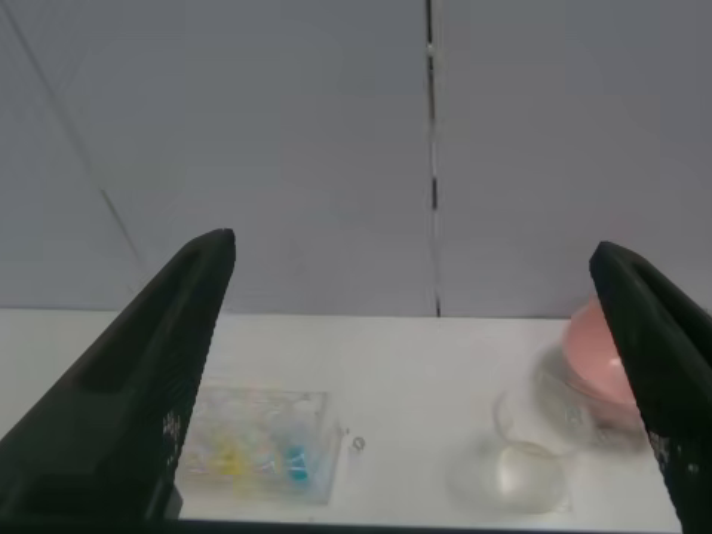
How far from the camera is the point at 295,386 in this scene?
1.905 feet

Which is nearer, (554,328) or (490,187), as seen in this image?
(490,187)

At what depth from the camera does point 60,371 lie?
64.9cm

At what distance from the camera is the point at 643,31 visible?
0.397m

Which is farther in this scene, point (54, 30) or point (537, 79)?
point (54, 30)

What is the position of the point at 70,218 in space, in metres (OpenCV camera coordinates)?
(-0.367, -0.062, 0.629)

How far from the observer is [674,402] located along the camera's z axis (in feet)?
0.274

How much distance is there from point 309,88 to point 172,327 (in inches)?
16.79

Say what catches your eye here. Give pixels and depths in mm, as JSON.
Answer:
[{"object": "rack", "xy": [257, 454], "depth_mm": 485}]

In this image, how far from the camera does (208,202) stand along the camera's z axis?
0.579 meters

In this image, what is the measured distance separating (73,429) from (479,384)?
52.4cm

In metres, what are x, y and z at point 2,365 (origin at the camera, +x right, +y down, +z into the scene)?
(-0.487, 0.136, 0.673)

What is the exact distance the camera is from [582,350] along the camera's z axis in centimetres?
51.7

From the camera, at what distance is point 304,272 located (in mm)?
624

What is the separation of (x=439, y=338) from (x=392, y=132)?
0.870ft

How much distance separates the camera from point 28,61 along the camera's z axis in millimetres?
501

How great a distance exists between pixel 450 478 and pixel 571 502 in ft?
0.372

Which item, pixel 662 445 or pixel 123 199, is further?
pixel 123 199
